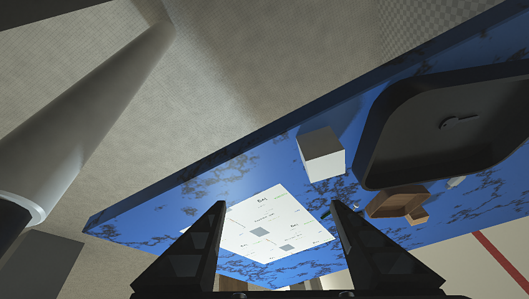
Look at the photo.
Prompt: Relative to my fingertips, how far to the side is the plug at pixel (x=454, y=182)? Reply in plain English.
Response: In the left-right direction, the plug at pixel (x=454, y=182) is displaced from the claw by 33.5 centimetres to the right.

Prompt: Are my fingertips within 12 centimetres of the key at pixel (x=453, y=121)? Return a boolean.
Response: false

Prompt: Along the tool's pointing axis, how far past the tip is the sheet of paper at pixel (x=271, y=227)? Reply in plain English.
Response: The approach-axis offset between the TCP and the sheet of paper at pixel (x=271, y=227) is 17.0 centimetres.

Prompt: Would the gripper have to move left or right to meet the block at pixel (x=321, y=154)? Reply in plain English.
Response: The lateral correction needed for the block at pixel (x=321, y=154) is to the right.

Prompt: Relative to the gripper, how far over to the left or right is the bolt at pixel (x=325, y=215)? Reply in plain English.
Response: The sideways correction needed to align the end effector with the bolt at pixel (x=325, y=215) is 11.2 centimetres to the right.

